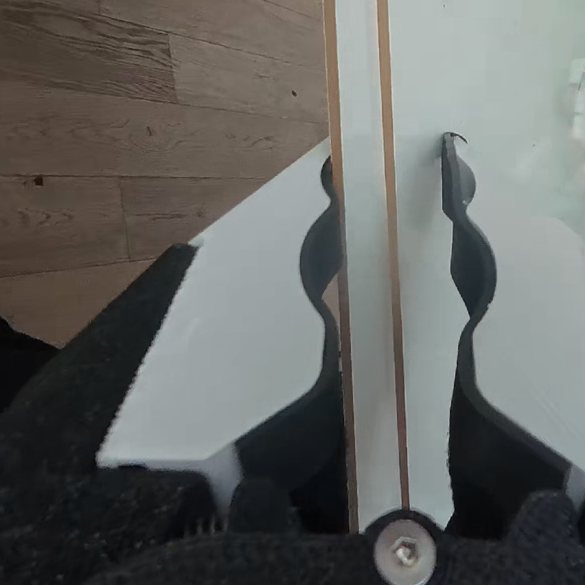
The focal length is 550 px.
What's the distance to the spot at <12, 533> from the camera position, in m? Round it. 0.07
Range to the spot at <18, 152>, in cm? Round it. 102
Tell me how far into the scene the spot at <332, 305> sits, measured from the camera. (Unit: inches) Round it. 15
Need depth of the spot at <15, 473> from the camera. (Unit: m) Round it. 0.07
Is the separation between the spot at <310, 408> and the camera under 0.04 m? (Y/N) N
